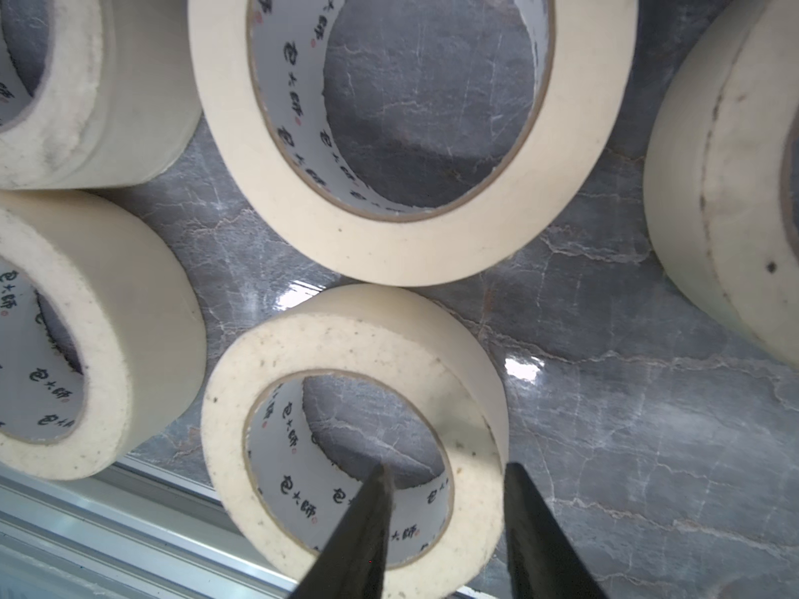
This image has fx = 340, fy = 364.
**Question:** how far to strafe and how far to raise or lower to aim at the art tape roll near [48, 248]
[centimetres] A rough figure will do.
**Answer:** Left: 15 cm and up: 5 cm.

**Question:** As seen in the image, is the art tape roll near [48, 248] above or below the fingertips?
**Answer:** Above.

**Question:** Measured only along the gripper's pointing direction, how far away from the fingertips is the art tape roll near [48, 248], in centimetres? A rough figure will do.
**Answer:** 6 cm.

